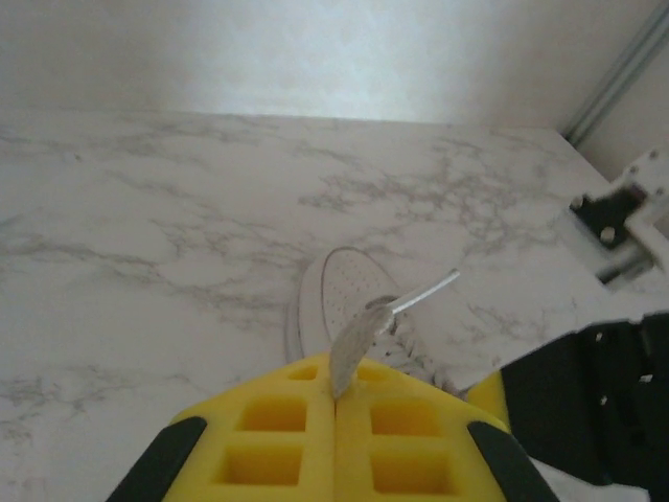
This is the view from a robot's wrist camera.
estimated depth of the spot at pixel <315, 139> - 0.55 m.
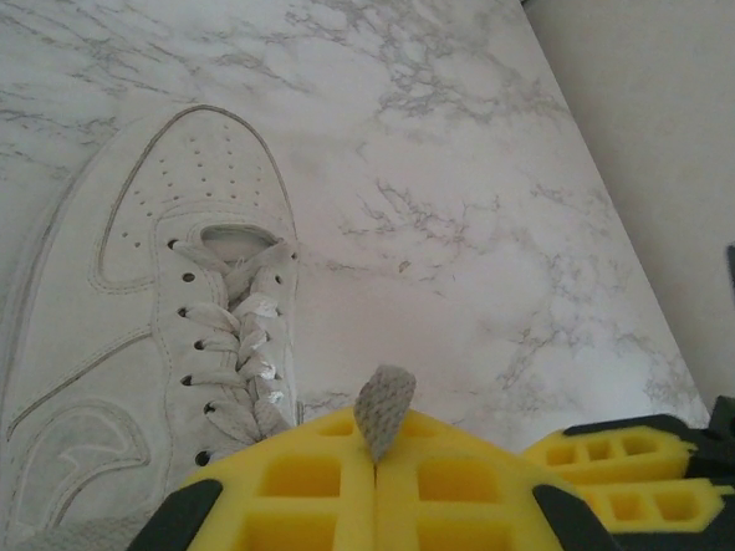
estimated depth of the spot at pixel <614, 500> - 0.13 m.
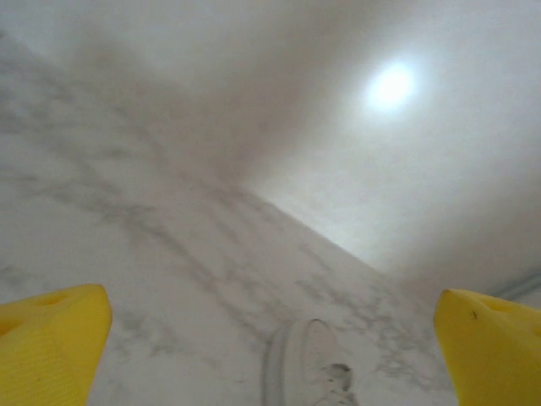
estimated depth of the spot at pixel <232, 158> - 0.60 m.
